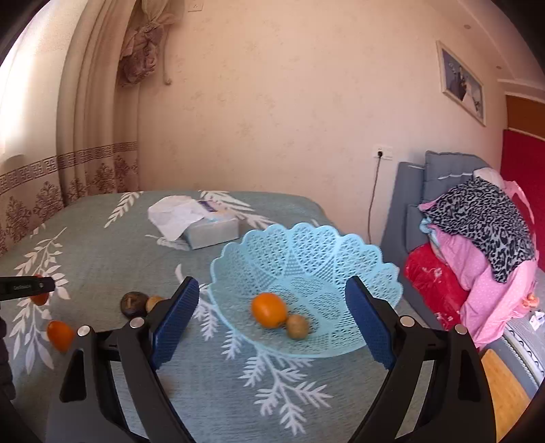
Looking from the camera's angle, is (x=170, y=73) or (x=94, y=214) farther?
(x=170, y=73)

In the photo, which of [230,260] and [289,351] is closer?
[289,351]

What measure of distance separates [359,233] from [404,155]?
68.9cm

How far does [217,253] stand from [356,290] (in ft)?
0.894

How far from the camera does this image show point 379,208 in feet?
4.571

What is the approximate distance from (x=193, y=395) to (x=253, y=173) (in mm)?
1116

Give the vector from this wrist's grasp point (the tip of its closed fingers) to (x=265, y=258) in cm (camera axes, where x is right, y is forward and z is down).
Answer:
(-0.8, 16.8, 1.3)

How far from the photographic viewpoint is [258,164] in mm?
1143

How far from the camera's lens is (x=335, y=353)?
0.438ft

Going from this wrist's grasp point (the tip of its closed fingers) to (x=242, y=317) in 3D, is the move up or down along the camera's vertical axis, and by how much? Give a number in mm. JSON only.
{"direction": "down", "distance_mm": 60}

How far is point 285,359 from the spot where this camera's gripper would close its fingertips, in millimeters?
111

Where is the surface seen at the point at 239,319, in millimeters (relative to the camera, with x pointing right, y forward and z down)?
(-30, 192, 95)

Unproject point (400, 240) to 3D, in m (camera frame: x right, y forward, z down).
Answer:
(0.932, 1.285, 0.116)

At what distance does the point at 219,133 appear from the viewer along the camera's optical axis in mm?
1039

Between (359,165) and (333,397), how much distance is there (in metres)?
1.329

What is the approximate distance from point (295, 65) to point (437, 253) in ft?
4.628

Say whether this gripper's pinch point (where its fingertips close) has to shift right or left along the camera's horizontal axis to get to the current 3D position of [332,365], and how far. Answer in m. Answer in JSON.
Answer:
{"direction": "right", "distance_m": 0.062}

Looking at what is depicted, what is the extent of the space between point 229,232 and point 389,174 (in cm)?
136.1

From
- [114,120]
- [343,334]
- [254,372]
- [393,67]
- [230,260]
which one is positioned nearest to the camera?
[254,372]

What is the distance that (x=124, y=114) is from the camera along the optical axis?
0.814m

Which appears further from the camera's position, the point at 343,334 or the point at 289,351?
the point at 343,334

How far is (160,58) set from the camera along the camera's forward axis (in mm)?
783

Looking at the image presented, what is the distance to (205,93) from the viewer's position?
936 mm

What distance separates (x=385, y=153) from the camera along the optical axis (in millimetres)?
1229

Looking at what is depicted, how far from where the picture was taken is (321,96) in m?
1.034

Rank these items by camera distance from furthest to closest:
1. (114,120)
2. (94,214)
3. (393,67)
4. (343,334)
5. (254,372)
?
(393,67), (114,120), (94,214), (343,334), (254,372)

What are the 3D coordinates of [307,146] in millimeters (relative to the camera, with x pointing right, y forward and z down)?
(218, 1144, -445)
